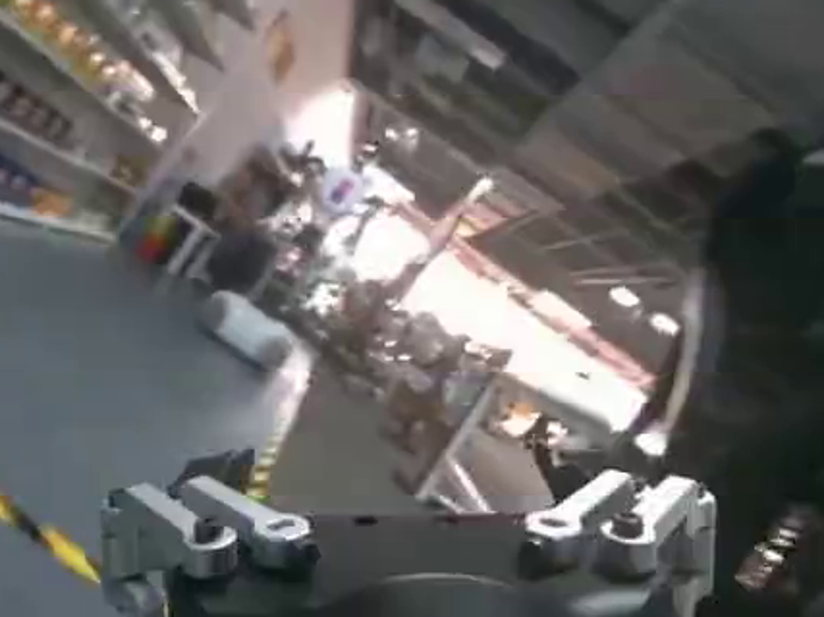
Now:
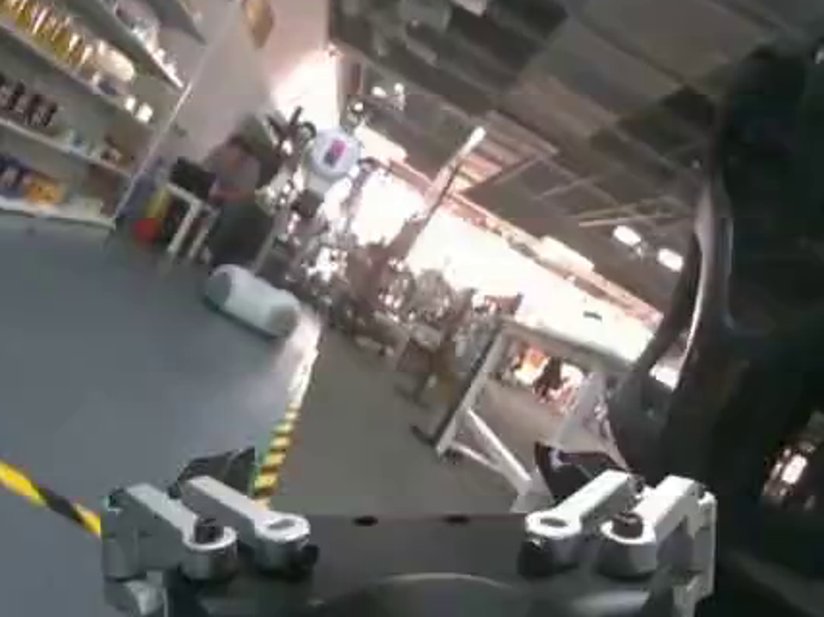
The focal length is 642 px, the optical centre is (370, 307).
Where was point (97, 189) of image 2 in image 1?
[103, 205]
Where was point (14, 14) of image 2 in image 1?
[42, 30]
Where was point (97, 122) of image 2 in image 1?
[110, 139]
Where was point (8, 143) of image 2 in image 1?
[21, 153]
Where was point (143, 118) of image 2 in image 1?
[156, 139]
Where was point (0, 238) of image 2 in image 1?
[2, 244]
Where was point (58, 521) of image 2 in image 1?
[23, 541]
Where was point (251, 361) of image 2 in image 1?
[239, 391]
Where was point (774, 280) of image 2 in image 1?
[755, 370]
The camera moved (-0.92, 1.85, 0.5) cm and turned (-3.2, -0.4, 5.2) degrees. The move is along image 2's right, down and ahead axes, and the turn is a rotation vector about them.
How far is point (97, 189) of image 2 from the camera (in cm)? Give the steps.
Same point in image 1: (103, 205)
Lens distortion: small
Without the rotation = (103, 205) rotated by (3.2, 0.4, -5.2) degrees = (96, 193)
Shift in y = 193 - 189 = 4 px, too small to triangulate
Depth by eye ≈ 415.0 cm
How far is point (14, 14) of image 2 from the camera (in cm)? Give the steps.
Same point in image 1: (42, 30)
Lens distortion: small
Without the rotation = (42, 30) rotated by (3.2, 0.4, -5.2) degrees = (14, 19)
Shift in y = 19 - 14 = 5 px, too small to triangulate
Depth by eye ≈ 254.2 cm
